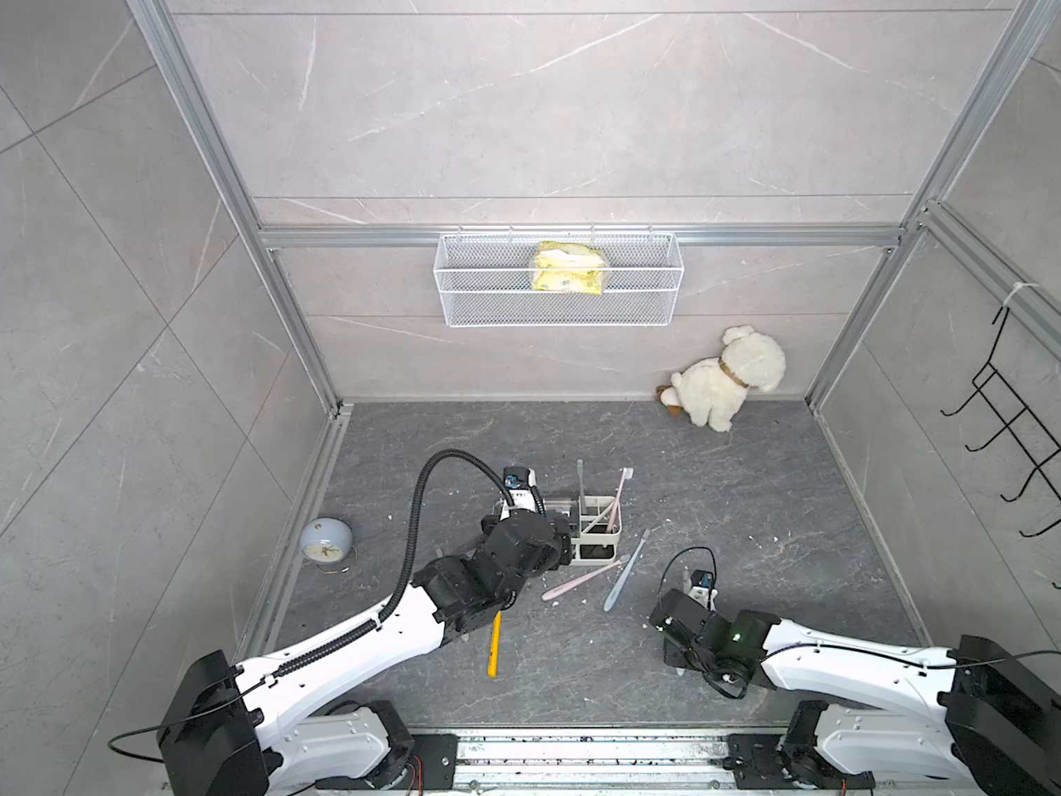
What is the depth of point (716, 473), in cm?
109.6
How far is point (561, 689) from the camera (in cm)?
82.3
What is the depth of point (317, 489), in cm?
109.6
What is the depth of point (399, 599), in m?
0.511
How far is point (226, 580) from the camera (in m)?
0.885
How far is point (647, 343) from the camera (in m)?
1.139
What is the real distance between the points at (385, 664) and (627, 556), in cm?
55.6
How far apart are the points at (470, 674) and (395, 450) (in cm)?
52.5
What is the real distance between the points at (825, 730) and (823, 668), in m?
0.173
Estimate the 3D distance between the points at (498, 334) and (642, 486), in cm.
46.1
